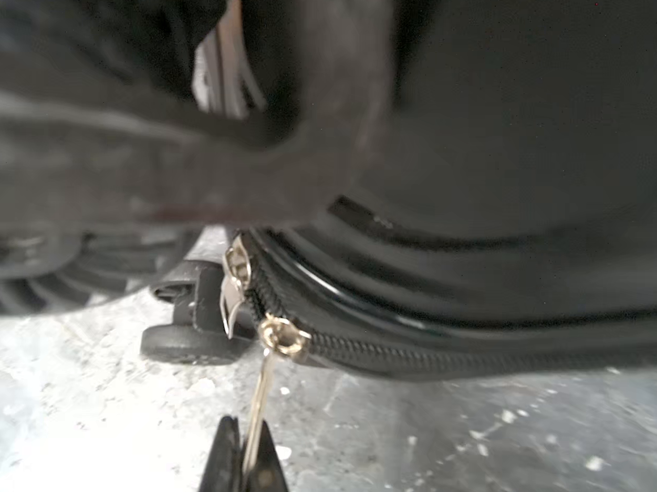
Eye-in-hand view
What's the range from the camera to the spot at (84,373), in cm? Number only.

18.5

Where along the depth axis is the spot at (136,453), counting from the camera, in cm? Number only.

17.4

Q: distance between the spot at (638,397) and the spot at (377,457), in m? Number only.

0.129

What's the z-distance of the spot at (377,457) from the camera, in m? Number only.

0.188

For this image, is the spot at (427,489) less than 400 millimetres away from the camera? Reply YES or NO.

YES

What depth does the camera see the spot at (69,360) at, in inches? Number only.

7.3

